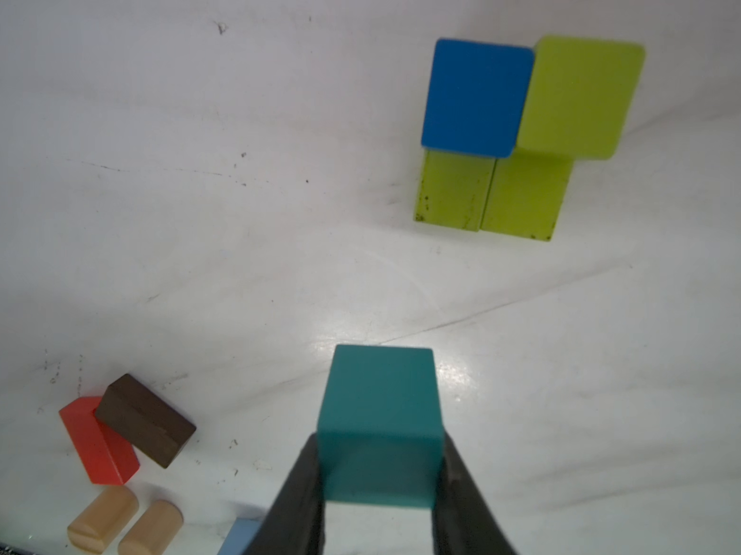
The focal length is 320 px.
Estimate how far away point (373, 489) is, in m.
0.08
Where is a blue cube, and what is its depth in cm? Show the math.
Location: (479, 74)
Edges: (428, 90), (524, 105)
Span in the image = sqrt((524 - 428)^2 + (105 - 90)^2) = 97 px
Physical span: about 3.0 cm
Distance from the camera = focal length * physical span / span in the image = 320 * 3.0 / 97 = 9.9 cm
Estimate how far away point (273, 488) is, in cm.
22.7
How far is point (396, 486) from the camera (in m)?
0.08
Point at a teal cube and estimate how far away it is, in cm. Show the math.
Location: (379, 422)
Edges: (318, 421), (443, 429)
Span in the image = sqrt((443 - 318)^2 + (429 - 421)^2) = 125 px
Physical span: about 3.0 cm
Distance from the camera = focal length * physical span / span in the image = 320 * 3.0 / 125 = 7.7 cm
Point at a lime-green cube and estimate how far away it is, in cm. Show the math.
Location: (584, 81)
Edges: (529, 87), (628, 106)
Span in the image = sqrt((628 - 529)^2 + (106 - 87)^2) = 101 px
Physical span: about 2.9 cm
Distance from the camera = focal length * physical span / span in the image = 320 * 2.9 / 101 = 9.2 cm
